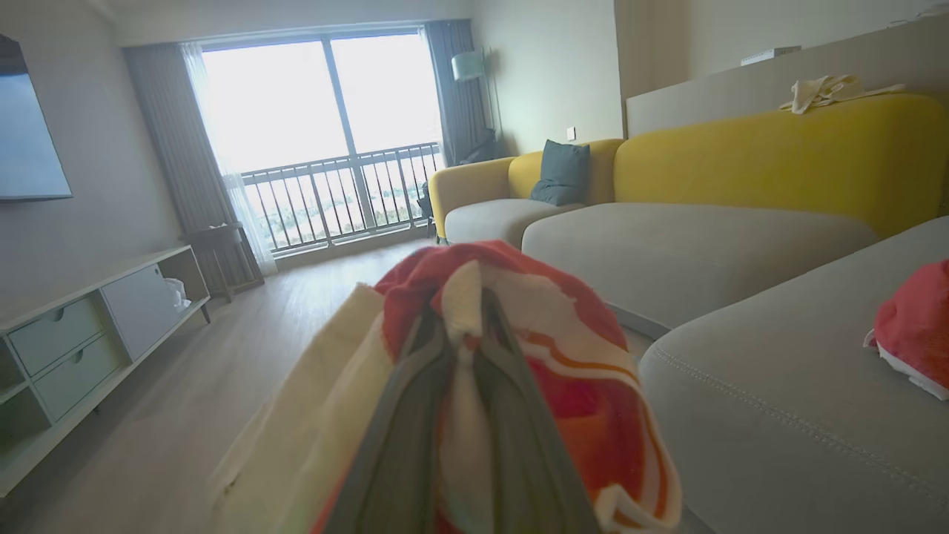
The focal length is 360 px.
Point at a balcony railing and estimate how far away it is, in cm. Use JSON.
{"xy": [334, 199], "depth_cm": 344.9}
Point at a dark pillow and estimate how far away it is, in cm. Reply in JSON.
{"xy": [561, 188], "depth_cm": 200.3}
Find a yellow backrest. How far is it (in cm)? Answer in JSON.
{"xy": [848, 158], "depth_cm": 94.5}
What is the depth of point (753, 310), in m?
0.576
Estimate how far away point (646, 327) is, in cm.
114.2
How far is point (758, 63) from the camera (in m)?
1.330
